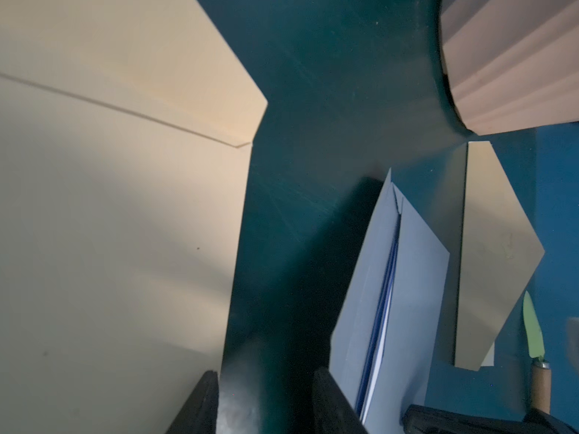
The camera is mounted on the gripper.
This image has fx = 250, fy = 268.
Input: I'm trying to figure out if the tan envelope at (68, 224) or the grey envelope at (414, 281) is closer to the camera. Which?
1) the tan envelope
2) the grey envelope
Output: 1)
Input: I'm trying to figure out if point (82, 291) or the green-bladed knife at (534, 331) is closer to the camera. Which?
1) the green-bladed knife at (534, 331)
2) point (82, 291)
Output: 2)
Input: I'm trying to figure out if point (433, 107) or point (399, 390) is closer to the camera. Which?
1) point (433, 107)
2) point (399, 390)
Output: 2)
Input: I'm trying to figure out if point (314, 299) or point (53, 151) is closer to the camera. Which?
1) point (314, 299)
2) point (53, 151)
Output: 2)
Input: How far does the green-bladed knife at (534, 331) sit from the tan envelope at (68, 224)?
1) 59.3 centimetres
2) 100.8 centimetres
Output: 1)
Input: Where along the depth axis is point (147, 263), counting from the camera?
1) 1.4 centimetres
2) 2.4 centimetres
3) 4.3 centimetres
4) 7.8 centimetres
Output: 4)
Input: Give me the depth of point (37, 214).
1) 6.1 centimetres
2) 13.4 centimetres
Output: 1)
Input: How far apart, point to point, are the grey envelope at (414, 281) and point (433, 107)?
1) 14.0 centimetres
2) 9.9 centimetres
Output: 1)
